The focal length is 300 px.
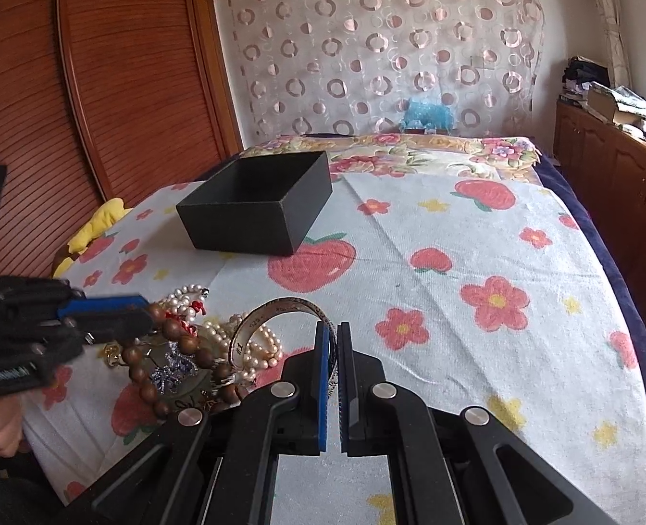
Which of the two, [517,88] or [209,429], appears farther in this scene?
[517,88]

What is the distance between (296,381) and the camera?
0.088m

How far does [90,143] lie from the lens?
0.699 m

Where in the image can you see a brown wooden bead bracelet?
[180, 352]

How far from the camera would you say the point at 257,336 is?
195mm

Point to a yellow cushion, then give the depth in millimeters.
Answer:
[99, 223], 594 millimeters

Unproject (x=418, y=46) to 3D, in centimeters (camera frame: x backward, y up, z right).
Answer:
(-152.2, 145.1, 62.8)

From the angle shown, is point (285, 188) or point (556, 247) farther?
point (285, 188)

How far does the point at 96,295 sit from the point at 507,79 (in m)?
2.258

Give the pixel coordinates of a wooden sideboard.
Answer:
(632, 183)

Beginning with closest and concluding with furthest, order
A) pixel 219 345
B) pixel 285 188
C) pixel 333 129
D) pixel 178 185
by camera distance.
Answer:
pixel 219 345
pixel 285 188
pixel 178 185
pixel 333 129

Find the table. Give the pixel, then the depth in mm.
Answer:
(502, 367), 150 mm

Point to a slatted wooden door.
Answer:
(94, 77)

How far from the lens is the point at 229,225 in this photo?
0.883 ft

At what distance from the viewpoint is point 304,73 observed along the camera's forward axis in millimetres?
1859

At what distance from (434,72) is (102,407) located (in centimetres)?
222.9

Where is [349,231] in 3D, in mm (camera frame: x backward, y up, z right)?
(-291, 31, 26)

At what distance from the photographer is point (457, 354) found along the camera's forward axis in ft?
0.542

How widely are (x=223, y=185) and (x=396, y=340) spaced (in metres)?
0.275

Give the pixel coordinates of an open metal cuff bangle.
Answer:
(262, 319)

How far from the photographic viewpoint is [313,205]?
303mm

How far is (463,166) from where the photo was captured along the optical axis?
1031 millimetres

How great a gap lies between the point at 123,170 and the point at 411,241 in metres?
1.063
